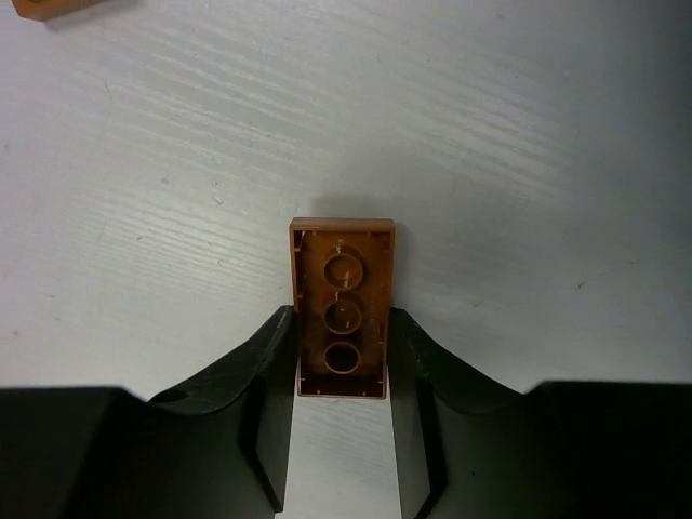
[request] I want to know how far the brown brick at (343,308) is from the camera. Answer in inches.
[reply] 5.7 in
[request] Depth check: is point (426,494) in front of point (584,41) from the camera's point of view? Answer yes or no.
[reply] Yes
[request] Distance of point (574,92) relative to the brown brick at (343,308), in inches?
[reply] 3.8 in
